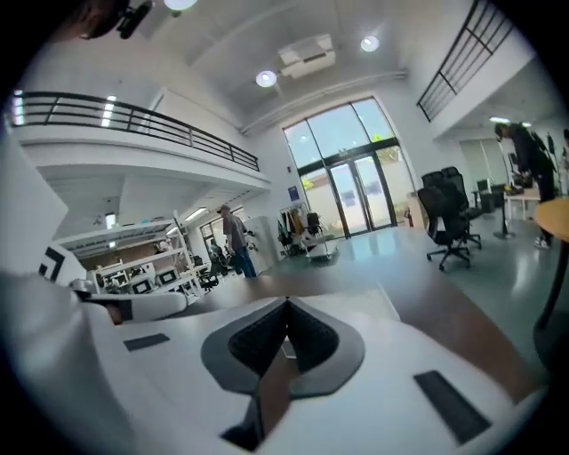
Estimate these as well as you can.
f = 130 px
Please report the distance between the lens and the surface at x=303, y=223. (in centimeters) A rough figure will do. Write numbers in words.
=> four hundred twenty-one centimetres
Please report the distance between the lens and the surface at x=390, y=171. (in centimeters) A rough figure will do. Write numbers in words.
=> three hundred forty-one centimetres
Please report the distance between the lens and the surface at x=291, y=219. (in centimeters) A rough figure will do. Write numbers in words.
=> four hundred twelve centimetres
Please report the distance between the lens and the surface at x=281, y=188. (in centimeters) A rough figure will do. Write numbers in words.
=> four hundred forty-six centimetres
Please report the distance between the lens and the surface at x=315, y=128. (in centimeters) A rough figure will do. Write numbers in words.
=> four hundred three centimetres
Please report the distance between the lens and the surface at x=246, y=227. (in centimeters) A rough figure will do. Write numbers in words.
=> four hundred sixty-three centimetres
Camera-to-surface at x=328, y=193 range (centimeters)? A rough figure will do. Write numbers in words.
=> four hundred twenty-seven centimetres
Report the point-to-point distance between the surface at x=281, y=188 and the surface at x=390, y=171. (in centimeters) A rough figure will do. Write numbers in words.
=> three hundred sixty-four centimetres
